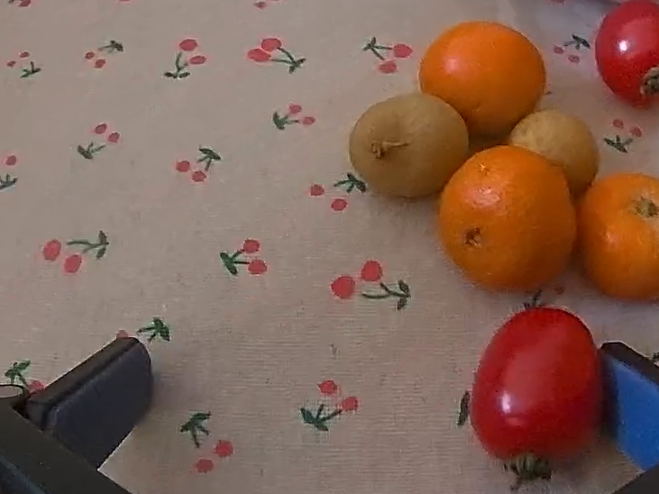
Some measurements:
**Which direction, right or left from the camera's perspective, does the mandarin at <504, 213> travel if someone pushes it directly toward the oval red tomato at <639, 46>?
A. right
B. left**
A

**If pixel rows were numbered from the bottom of the photo upward, which of the mandarin at <504, 213> or the oval red tomato at <639, 46> would sit on a higher-numbered row?
A. the mandarin
B. the oval red tomato**
B

**To put the oval red tomato at <639, 46> on the opposite side of the mandarin at <504, 213> in the camera's view, should it be moved left or right?
A. right
B. left**
B

